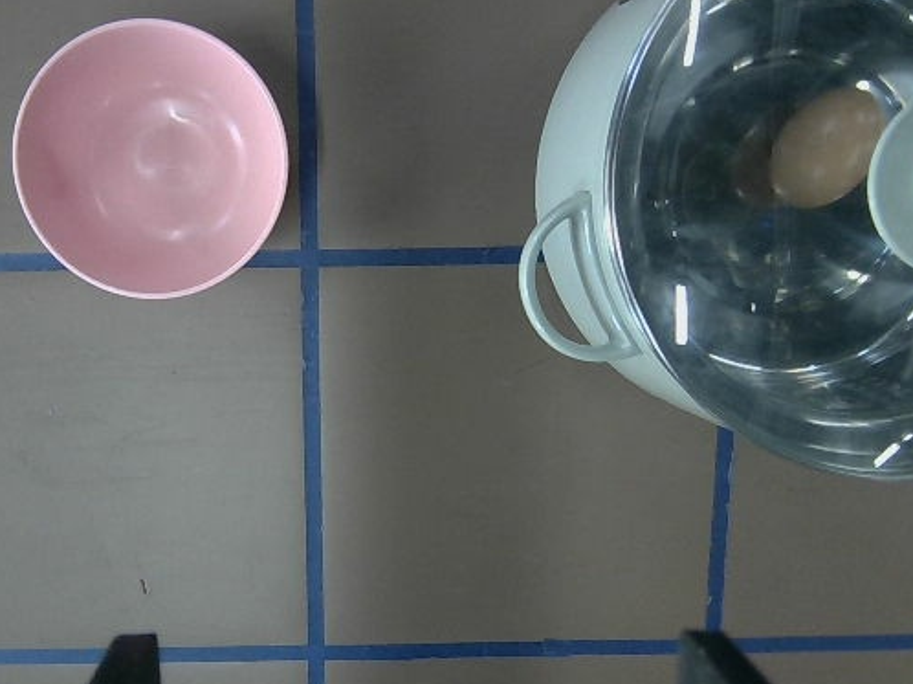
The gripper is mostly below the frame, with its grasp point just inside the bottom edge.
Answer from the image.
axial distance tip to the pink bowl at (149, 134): 0.313 metres
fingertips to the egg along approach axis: 0.248 metres
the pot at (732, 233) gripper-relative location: right 0.182 metres / up 0.086 metres / forward 0.278 metres
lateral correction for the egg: right
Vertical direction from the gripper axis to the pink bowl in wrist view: up
